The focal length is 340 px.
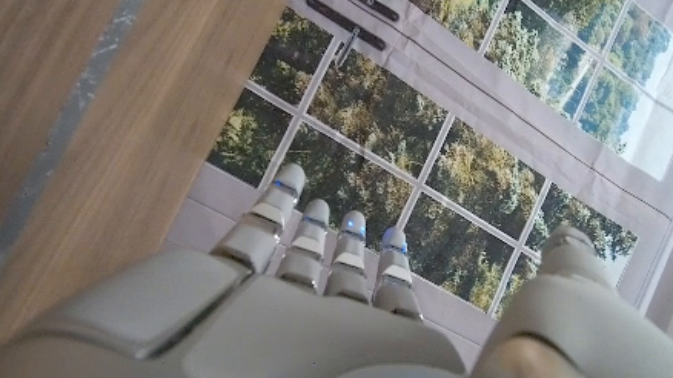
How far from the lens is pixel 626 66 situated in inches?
21.17

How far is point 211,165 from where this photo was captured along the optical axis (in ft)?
1.67

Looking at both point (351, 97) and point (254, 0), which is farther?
point (351, 97)

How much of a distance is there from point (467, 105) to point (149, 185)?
0.43 meters

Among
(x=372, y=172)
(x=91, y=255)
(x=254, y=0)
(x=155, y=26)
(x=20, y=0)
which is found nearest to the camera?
(x=20, y=0)

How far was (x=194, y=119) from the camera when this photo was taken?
1.364ft

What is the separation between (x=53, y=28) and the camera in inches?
8.23

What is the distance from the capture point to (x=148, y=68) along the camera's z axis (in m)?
0.30

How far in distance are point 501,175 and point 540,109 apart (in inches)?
4.89

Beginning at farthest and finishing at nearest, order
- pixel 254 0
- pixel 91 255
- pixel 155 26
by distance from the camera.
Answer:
pixel 254 0 → pixel 91 255 → pixel 155 26

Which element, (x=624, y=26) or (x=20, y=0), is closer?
(x=20, y=0)

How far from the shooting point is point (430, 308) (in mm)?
510

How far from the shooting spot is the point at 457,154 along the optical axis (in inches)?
20.46

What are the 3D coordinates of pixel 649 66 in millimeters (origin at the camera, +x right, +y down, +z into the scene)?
(558, -204, 538)

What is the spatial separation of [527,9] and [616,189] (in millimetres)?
325

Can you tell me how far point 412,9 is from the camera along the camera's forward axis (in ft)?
1.73

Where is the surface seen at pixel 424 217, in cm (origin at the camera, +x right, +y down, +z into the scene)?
(13.9, 4.1, 51.3)

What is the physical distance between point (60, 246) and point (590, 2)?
76.4 centimetres

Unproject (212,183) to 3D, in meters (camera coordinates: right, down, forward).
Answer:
(-0.163, -0.005, 0.507)

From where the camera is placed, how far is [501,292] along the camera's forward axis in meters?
0.52

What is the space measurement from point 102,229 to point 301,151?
249 millimetres

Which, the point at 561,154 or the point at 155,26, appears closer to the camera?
the point at 155,26

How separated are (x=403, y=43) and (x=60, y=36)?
1.354 feet
